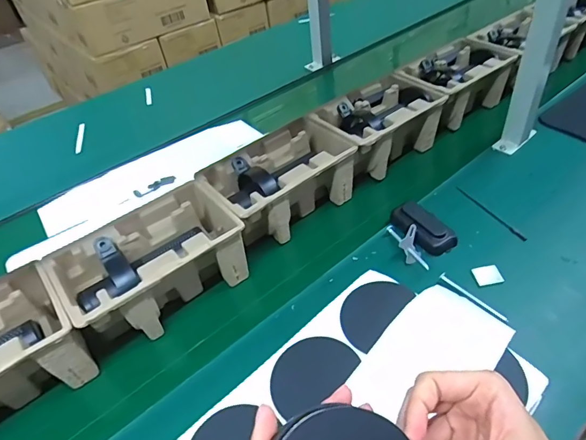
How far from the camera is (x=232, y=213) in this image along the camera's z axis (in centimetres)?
58.4

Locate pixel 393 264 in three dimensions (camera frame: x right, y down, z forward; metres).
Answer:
(0.149, 0.065, 0.617)

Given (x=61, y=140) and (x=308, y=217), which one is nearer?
(x=308, y=217)

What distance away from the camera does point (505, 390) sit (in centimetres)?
24.5

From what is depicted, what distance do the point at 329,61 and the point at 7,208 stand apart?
81.3 cm

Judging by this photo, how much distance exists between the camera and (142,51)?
1710 mm

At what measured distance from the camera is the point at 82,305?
544 millimetres

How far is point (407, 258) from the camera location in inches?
23.93

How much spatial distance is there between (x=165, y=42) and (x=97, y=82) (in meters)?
0.32

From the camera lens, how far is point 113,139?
3.362 ft

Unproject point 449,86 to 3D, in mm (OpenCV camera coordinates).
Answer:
(295, -251, 778)

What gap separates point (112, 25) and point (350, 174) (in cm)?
132.6

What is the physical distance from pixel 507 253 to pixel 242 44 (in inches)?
37.58

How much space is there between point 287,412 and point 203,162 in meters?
0.57

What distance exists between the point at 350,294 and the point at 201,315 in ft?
0.77

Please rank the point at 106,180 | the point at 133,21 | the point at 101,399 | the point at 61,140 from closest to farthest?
the point at 101,399 < the point at 106,180 < the point at 61,140 < the point at 133,21

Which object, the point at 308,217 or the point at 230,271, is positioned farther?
the point at 308,217

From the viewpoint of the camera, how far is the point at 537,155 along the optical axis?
764mm

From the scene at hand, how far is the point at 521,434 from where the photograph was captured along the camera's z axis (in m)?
0.23

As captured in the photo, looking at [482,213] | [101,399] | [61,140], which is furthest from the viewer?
[61,140]

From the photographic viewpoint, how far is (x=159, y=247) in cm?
60.1

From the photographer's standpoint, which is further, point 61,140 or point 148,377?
point 61,140

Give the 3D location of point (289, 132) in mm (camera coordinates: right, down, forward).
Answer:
(-4, -149, 728)
